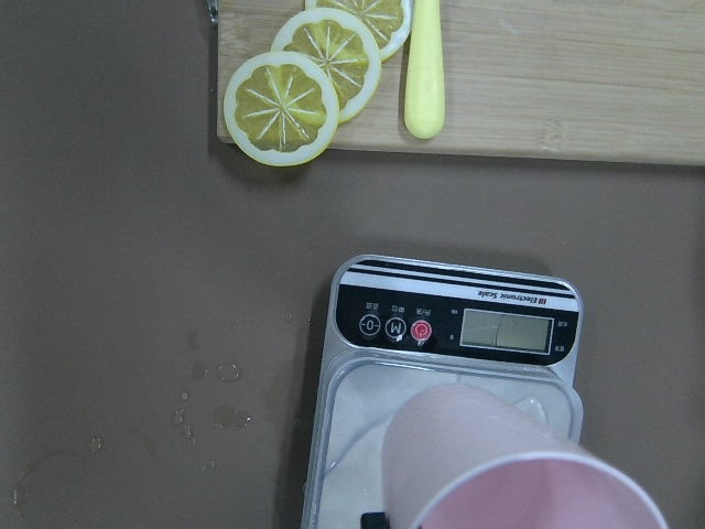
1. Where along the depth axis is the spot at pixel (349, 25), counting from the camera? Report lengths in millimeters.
Approximately 263 millimetres.
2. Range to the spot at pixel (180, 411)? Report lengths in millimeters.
Estimated at 293 millimetres.
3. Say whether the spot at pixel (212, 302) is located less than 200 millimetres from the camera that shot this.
No
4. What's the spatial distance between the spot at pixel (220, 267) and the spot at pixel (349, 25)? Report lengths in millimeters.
146 millimetres
